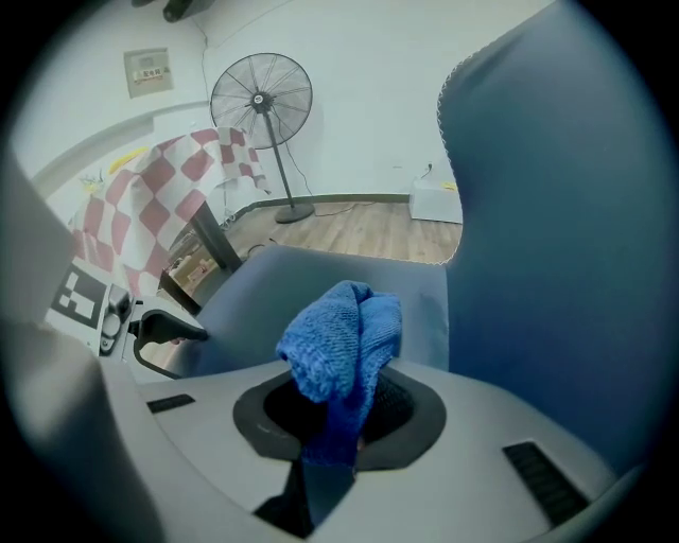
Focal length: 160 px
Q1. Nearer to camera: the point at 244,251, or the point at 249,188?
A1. Of the point at 244,251 and the point at 249,188, nearest the camera position is the point at 244,251.

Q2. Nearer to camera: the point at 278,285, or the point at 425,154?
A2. Of the point at 278,285 and the point at 425,154, nearest the camera position is the point at 278,285.

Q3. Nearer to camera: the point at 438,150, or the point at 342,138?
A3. Of the point at 438,150 and the point at 342,138, nearest the camera position is the point at 438,150.

